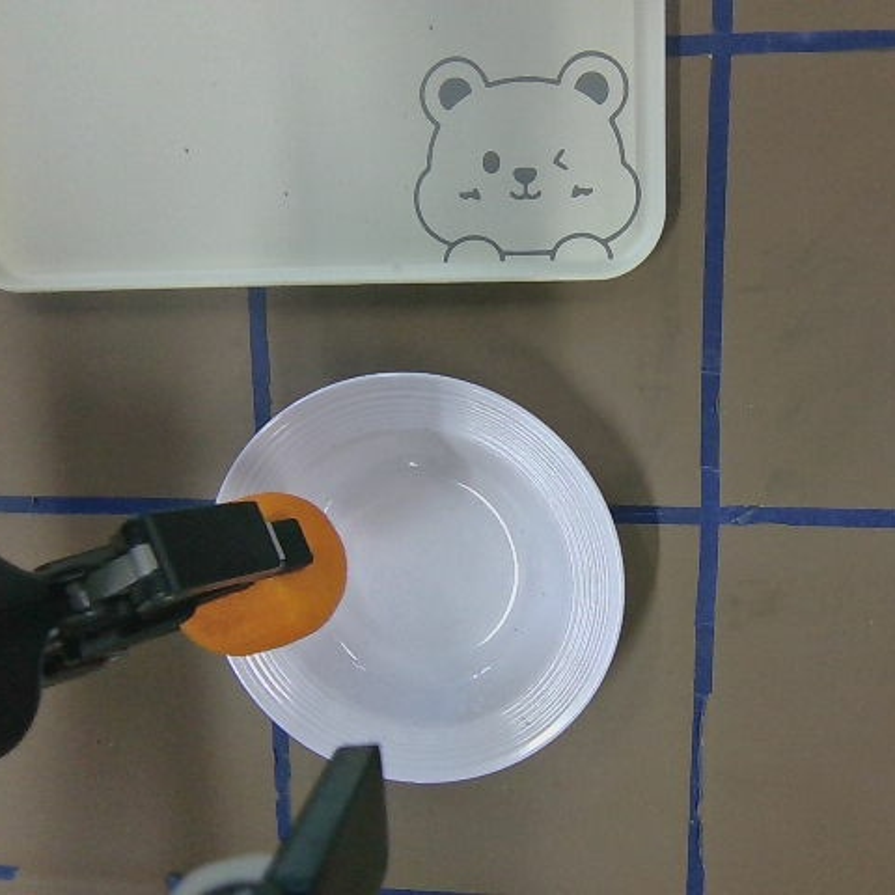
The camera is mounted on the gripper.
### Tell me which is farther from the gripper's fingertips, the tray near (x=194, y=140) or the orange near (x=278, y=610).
The tray.

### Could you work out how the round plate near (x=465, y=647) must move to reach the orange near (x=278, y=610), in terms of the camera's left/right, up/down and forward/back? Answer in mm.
62 millimetres left, 44 millimetres up, 122 millimetres back.

